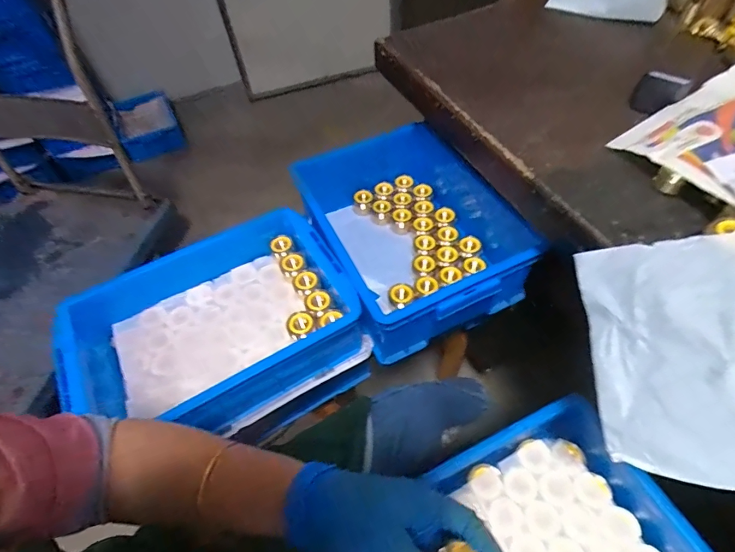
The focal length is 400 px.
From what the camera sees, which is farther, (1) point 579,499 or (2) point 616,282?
(1) point 579,499

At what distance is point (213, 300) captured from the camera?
0.607 metres

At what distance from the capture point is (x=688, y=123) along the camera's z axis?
17.59 inches

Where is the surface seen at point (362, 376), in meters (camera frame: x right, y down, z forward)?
(-0.009, 0.166, 0.665)

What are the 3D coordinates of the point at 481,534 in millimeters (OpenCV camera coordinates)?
(73, 166, 260)

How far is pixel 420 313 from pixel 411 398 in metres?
0.156

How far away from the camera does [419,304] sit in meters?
0.484

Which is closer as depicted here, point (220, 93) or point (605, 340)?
point (605, 340)

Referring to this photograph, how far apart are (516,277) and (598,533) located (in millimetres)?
317

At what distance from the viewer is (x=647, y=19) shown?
616 mm

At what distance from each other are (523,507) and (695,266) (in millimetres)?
334

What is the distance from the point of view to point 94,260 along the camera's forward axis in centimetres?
119.4

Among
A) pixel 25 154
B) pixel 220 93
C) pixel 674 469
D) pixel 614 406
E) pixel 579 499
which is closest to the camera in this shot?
pixel 674 469

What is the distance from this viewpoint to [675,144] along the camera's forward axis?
435 mm

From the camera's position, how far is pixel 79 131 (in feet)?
3.562

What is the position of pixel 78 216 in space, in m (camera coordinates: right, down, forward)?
(-0.895, -0.185, 1.252)

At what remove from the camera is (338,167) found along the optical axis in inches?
26.96

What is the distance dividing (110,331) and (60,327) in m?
0.060

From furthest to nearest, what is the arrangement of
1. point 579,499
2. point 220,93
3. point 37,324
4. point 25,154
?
1. point 220,93
2. point 25,154
3. point 37,324
4. point 579,499

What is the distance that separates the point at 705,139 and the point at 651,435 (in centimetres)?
31.9

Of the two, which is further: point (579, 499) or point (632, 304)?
point (579, 499)

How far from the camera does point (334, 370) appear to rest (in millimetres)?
564

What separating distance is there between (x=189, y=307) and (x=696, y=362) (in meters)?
0.606
